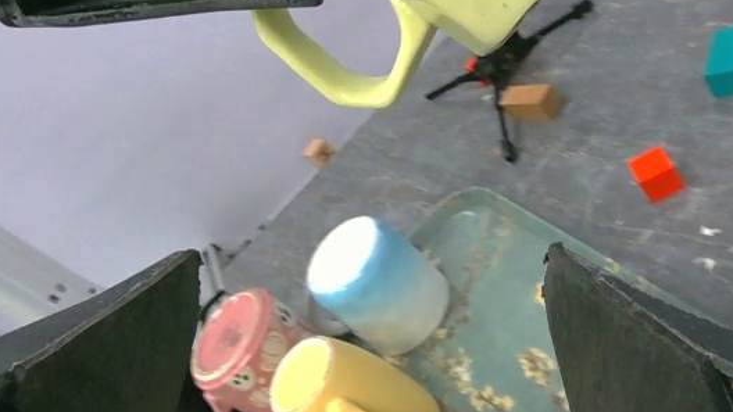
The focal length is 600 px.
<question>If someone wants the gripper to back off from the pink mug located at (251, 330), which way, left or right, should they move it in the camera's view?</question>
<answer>Right.</answer>
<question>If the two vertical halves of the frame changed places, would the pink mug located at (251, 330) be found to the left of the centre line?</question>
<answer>No.</answer>
